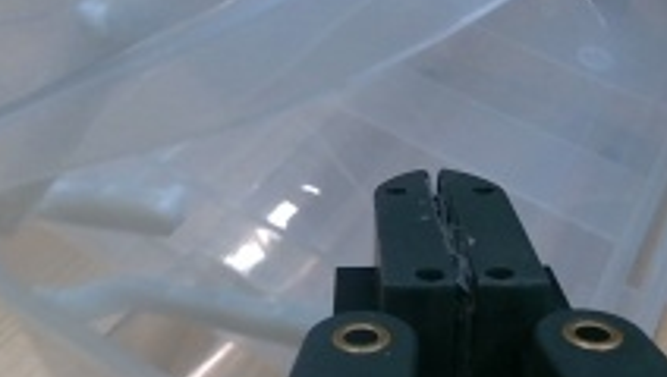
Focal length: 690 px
What is the distance between point column 193, row 246 and point column 517, row 375, measured point to point?
(a) 2.4 inches (b) 4.9 inches (c) 10.0 inches (d) 1.1 inches

c

Could you tell me how far apart point column 492, row 149 and point column 136, row 344 really are?
(a) 4.1 inches (b) 17.3 inches (c) 35.3 inches (d) 8.5 inches

d

Let me know whether point column 492, row 202 is farther from the camera than 10 inches.
(a) No (b) Yes

a

Range to point column 555, row 290?
(a) 3.5 inches (b) 1.9 inches (c) 1.0 inches (d) 6.4 inches

a

